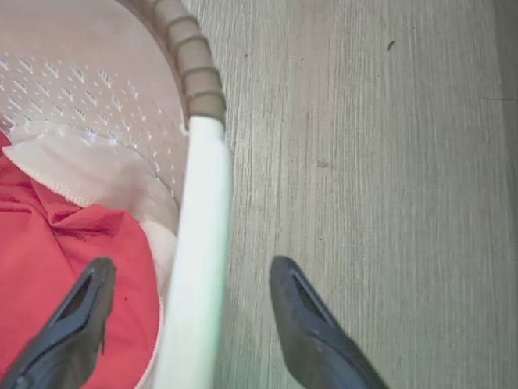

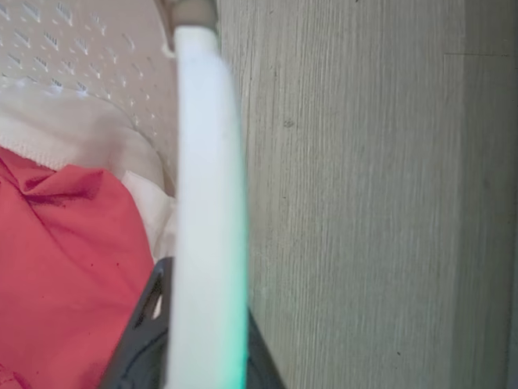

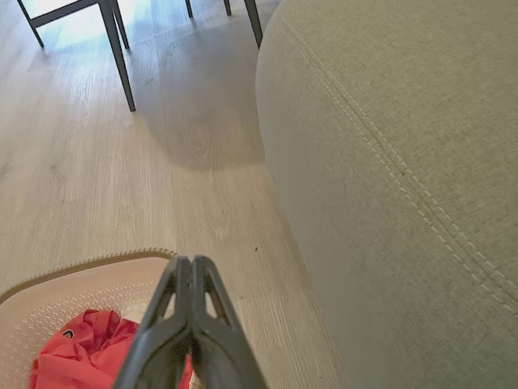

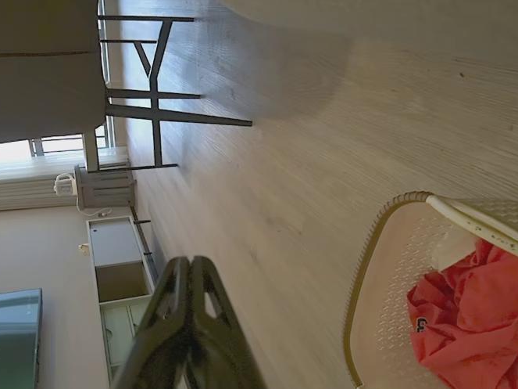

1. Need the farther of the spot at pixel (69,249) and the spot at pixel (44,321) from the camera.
the spot at pixel (69,249)
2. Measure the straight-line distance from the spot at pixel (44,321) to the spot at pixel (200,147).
1.761 m
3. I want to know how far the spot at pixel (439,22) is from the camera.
0.201 m
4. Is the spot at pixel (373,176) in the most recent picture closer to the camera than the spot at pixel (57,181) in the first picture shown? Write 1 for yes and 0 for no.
0
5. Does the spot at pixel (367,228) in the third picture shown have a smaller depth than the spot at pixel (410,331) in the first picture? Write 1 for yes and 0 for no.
0
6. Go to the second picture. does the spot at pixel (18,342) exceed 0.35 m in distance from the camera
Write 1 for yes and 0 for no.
0
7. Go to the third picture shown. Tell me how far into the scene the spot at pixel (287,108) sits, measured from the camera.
0.422 m
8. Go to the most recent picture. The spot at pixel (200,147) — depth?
1.644 m
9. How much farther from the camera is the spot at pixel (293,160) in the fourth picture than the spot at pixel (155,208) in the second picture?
0.778 m
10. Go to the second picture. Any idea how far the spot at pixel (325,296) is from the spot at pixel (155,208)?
0.129 m
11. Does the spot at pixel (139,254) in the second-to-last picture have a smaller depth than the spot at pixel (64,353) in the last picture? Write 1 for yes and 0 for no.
1
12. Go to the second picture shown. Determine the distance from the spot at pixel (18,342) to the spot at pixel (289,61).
0.227 m
